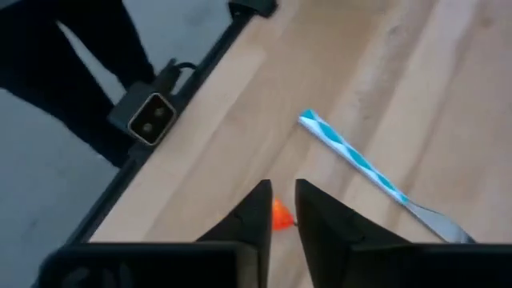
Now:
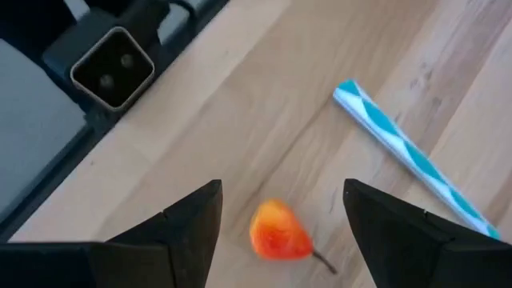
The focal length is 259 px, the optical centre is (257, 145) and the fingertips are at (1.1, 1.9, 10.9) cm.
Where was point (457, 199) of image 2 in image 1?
[381, 180]
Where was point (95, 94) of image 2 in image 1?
[141, 136]
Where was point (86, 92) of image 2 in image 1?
[135, 136]
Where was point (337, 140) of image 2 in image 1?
[304, 151]
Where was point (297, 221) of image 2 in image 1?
[281, 204]
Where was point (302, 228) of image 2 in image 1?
[286, 208]
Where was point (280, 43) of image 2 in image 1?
[261, 86]
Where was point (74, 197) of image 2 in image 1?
[130, 208]
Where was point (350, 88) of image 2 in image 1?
[308, 115]
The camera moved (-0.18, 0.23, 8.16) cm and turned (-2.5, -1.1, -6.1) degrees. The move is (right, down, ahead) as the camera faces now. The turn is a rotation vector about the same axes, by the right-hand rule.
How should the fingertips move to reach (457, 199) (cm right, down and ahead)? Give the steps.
In image 1: (381, 180)
Lens distortion: small
Corrected for the turn = (381, 180) rotated by (2.5, 1.1, 6.1) degrees = (383, 182)
Shift in x = 383 - 457 = -74 px
Pixels from centre = 383 - 257 = 126 px
Depth = (focal length × move right - pixels from centre × move ahead) / shift = (259 × (-0.18) - 126 × 8.16) / (-74) = (-46.62 - 1028.16) / (-74) = -1074.78 / (-74) = 14.5 cm
Right of the camera = (x - centre x) × depth / focal length = (457 - 257) × 14.5 / 259 = 11.2 cm
Down from the camera = (y - centre y) × depth / focal length = (199 - 145) × 14.5 / 259 = 3.0 cm
Offset = (right, down, depth) - fingertips = (11.2, 3.0, 14.5) - (1.1, 1.9, 10.9) = (10.1, 1.1, 3.6) cm
Between the fingers? no
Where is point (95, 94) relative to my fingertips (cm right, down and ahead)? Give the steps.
In image 1: (141, 136)
Lens distortion: small
Corrected for the turn = (141, 136) rotated by (2.5, 1.1, 6.1) degrees = (149, 113)
Shift in x = 149 - 95 = 54 px
Pixels from centre = 149 - 257 = -108 px
Depth = (focal length × move right - pixels from centre × move ahead) / shift = (259 × (-0.18) - (-108) × 8.16) / 54 = (-46.62 - (-881.28)) / 54 = 834.66 / 54 = 15.5 cm
Right of the camera = (x - centre x) × depth / focal length = (95 - 257) × 15.5 / 259 = -9.7 cm
Down from the camera = (y - centre y) × depth / focal length = (94 - 145) × 15.5 / 259 = -3.1 cm
Offset = (right, down, depth) - fingertips = (-9.7, -3.1, 15.5) - (1.1, 1.9, 10.9) = (-10.8, -5.0, 4.6) cm
Between the fingers? no
